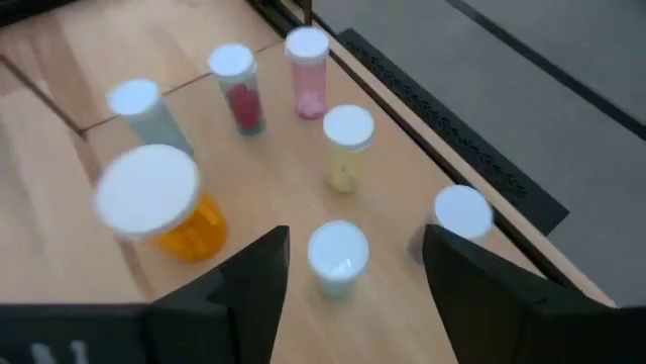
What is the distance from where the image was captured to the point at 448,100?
1.389m

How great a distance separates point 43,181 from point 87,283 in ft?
0.349

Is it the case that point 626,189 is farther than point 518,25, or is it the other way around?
point 518,25

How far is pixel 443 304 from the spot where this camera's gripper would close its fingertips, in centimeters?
3.3

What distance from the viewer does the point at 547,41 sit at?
158.6 cm

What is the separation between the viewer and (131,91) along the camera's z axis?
179mm

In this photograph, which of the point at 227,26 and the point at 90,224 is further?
the point at 227,26

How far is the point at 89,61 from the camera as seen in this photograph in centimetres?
33.9

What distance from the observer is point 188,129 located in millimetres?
244

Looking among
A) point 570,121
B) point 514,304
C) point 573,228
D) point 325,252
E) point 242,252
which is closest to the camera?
point 514,304

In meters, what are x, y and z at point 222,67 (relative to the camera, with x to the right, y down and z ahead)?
(-0.061, -0.068, 0.189)

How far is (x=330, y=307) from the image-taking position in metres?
0.186

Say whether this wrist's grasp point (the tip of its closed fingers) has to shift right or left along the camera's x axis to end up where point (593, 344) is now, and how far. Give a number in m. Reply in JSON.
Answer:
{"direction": "right", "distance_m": 0.026}

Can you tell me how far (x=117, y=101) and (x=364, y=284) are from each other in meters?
0.172

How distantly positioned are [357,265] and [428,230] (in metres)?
0.044

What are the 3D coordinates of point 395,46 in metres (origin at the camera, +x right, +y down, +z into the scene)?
(0.326, -0.657, 1.550)

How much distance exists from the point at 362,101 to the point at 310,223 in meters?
0.109

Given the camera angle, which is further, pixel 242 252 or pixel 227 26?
pixel 227 26

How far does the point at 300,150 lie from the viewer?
0.774ft

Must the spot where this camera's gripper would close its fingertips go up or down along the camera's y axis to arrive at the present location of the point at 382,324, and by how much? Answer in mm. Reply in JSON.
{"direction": "down", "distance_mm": 60}

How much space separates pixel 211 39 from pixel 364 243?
316 mm

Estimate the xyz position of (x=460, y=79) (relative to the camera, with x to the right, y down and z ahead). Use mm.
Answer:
(598, -466, 1449)

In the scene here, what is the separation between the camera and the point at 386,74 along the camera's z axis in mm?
696

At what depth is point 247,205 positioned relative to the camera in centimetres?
21.6

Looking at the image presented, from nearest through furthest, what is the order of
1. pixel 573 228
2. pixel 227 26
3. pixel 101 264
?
pixel 101 264, pixel 227 26, pixel 573 228

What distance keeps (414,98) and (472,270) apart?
2.102 ft

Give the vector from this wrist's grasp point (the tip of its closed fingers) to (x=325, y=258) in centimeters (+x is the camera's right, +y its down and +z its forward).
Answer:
(-1.1, 1.3, 2.9)
